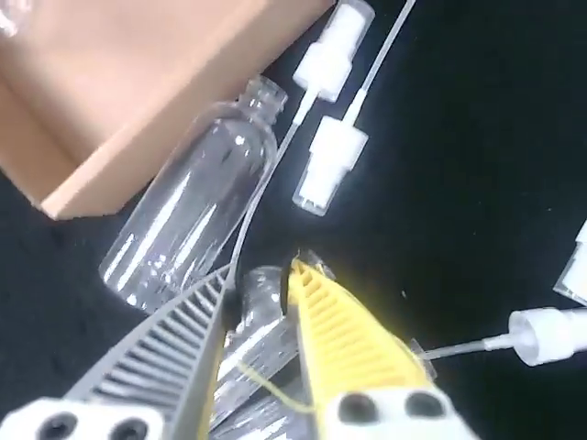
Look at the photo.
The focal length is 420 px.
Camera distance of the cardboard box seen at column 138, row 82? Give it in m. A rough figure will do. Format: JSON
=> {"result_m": 0.23}
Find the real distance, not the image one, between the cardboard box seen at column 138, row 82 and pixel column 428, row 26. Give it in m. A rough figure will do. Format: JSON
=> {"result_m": 0.15}
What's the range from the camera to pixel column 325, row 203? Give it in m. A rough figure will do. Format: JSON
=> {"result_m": 0.21}
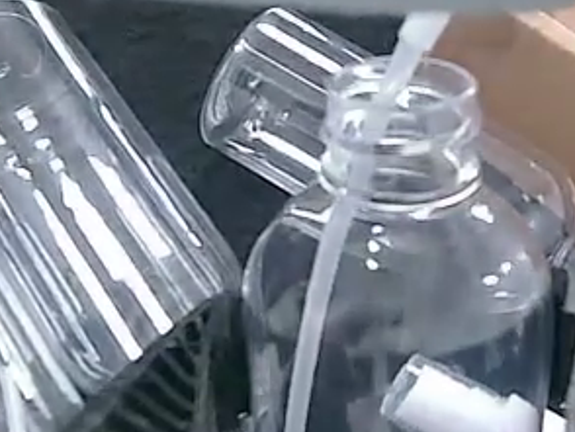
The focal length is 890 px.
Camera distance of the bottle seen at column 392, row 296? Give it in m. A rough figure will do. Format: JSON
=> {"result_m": 0.12}
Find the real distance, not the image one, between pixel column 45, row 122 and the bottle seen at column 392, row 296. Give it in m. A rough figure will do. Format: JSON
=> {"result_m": 0.12}
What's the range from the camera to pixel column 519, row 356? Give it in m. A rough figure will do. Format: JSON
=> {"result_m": 0.12}
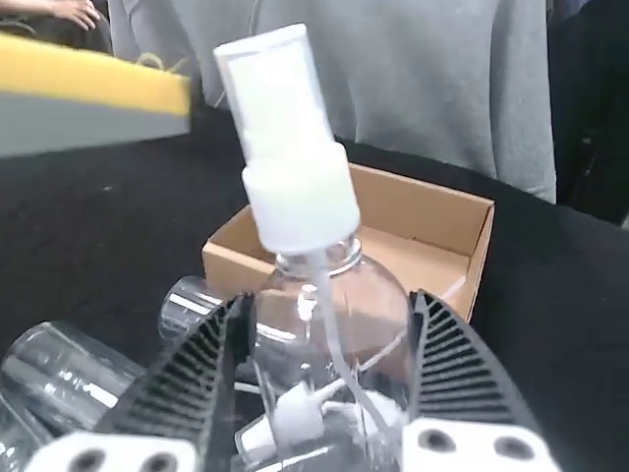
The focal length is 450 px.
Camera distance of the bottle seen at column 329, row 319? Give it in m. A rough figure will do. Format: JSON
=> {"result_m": 0.10}
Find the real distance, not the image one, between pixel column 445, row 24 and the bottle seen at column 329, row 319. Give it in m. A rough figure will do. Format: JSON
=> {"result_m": 0.37}
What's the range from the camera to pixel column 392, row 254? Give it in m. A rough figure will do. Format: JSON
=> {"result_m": 0.35}
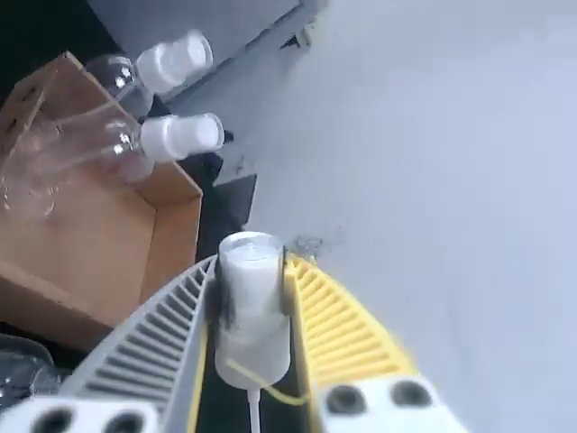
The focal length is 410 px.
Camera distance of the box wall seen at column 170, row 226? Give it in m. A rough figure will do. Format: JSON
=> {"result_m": 0.38}
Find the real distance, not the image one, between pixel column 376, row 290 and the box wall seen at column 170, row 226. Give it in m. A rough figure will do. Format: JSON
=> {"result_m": 0.74}
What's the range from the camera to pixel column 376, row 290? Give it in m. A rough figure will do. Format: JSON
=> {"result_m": 1.01}
